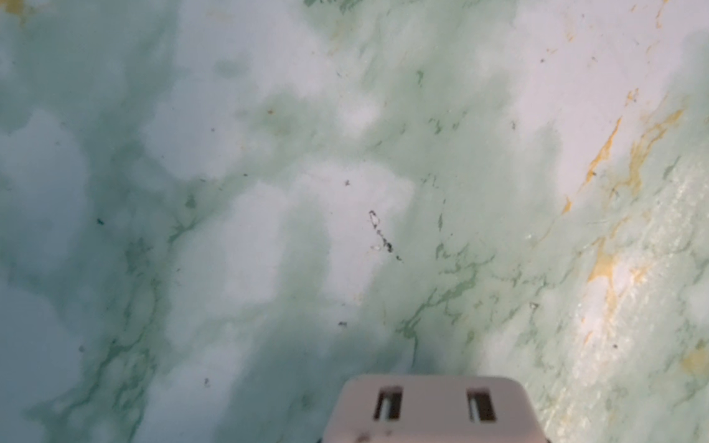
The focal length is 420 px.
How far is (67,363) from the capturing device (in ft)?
0.418

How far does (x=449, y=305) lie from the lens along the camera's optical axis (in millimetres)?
112

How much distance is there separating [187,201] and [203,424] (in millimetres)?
57

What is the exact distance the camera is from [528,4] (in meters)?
0.109

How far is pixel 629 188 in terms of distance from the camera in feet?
0.345

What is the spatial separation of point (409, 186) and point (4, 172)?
109mm

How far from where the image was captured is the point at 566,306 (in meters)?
0.108

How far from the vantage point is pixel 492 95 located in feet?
0.363

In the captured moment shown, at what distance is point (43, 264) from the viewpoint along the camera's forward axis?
128mm

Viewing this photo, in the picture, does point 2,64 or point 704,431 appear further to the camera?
point 2,64

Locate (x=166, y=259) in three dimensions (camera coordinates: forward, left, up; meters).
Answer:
(0.124, 0.049, -0.010)

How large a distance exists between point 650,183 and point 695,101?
0.082ft

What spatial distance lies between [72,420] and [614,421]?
0.487 feet

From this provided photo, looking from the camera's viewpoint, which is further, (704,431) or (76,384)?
(76,384)

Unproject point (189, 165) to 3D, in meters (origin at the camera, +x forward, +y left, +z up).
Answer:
(0.123, 0.043, 0.014)

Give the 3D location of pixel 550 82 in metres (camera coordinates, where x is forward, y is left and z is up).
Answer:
(0.108, -0.055, 0.036)

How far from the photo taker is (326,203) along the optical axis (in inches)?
4.62

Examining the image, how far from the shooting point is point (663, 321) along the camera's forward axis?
104mm

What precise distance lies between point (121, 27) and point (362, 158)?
73 millimetres

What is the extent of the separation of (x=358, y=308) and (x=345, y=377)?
18mm

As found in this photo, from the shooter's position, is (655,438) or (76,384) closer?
(655,438)
